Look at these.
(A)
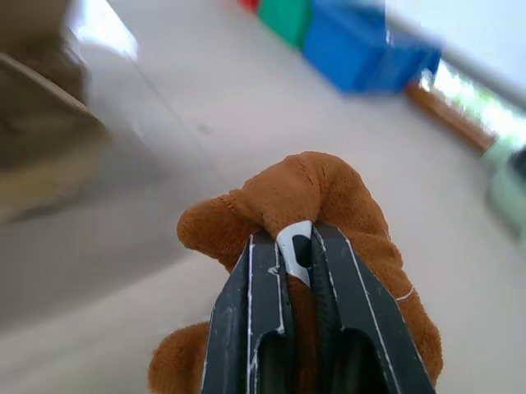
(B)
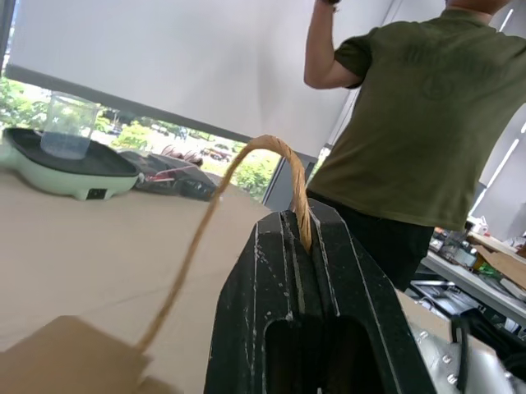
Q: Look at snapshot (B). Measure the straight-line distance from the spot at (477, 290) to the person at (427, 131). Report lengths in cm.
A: 78.6 centimetres
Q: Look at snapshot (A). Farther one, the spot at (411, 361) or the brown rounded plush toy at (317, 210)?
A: the brown rounded plush toy at (317, 210)
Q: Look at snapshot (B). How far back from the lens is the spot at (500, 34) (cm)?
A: 84.8 centimetres
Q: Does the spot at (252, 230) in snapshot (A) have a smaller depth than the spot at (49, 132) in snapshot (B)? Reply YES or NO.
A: YES
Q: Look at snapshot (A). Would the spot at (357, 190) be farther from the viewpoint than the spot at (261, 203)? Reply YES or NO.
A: YES
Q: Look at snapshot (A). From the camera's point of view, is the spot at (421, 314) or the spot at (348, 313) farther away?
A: the spot at (421, 314)
